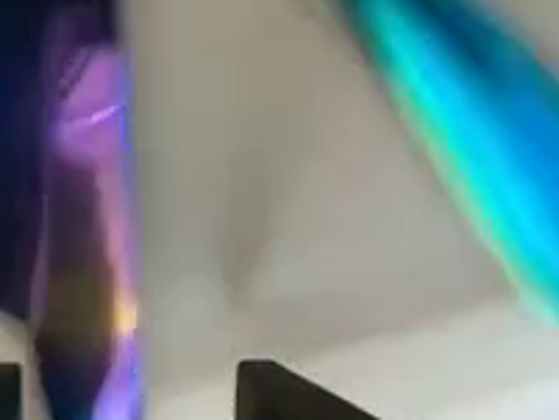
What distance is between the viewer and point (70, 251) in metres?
0.107

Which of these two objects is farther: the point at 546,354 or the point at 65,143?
the point at 546,354

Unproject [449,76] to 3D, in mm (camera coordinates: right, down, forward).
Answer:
(16, -14, 100)

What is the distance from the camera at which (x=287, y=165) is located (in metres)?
0.105

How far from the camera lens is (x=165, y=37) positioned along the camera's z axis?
0.308ft

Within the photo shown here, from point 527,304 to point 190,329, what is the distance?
1.67 inches

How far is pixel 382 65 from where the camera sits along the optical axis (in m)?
0.100

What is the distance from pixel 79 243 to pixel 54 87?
0.069 feet

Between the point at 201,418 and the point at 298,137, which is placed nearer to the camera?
the point at 298,137

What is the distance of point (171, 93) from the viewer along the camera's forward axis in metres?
0.098

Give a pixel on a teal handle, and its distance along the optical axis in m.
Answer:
[538, 168], 0.108 m

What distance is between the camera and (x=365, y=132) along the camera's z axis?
105mm

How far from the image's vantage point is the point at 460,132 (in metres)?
0.103

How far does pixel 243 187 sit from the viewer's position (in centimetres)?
10.6

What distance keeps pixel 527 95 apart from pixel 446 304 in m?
0.030

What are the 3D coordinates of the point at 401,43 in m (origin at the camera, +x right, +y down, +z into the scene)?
(0.012, -0.017, 0.097)
